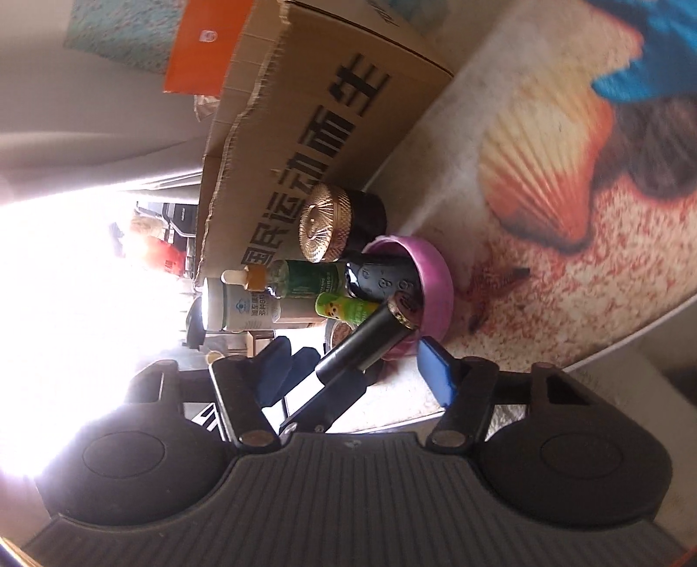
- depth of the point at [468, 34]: 17 cm.
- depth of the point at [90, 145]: 105 cm.
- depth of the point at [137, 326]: 207 cm.
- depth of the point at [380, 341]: 17 cm.
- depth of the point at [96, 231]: 190 cm.
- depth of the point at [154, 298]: 222 cm.
